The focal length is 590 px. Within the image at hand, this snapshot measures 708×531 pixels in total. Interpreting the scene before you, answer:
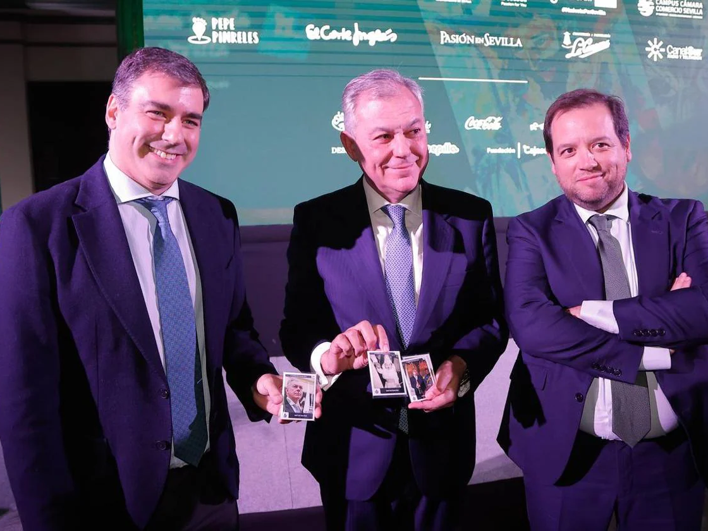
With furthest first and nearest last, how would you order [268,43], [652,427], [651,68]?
[651,68], [268,43], [652,427]

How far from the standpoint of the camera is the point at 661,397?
1685mm

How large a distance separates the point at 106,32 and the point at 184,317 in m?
9.65

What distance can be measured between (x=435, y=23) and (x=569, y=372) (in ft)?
14.9

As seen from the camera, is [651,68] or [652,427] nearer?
[652,427]

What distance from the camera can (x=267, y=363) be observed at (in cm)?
170

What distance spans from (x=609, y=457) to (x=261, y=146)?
4139mm

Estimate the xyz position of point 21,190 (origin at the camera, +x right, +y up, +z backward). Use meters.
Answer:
(-5.38, 1.21, -9.54)

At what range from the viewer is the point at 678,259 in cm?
177

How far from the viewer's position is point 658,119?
6.28m

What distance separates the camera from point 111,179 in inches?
56.7

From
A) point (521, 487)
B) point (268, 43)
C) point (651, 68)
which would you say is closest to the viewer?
point (521, 487)

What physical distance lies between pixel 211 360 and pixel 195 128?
597 millimetres

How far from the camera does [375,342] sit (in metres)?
1.53

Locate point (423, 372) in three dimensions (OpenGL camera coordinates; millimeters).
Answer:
(185, -284, -1558)

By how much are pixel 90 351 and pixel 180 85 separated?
0.65 m

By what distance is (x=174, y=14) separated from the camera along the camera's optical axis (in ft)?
15.8

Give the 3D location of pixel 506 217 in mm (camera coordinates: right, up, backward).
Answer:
(1524, 483, -5817)

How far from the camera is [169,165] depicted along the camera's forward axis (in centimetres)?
142

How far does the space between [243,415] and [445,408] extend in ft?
9.17

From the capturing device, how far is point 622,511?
1694 mm

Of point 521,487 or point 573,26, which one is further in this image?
point 573,26

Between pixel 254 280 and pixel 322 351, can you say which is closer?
pixel 322 351
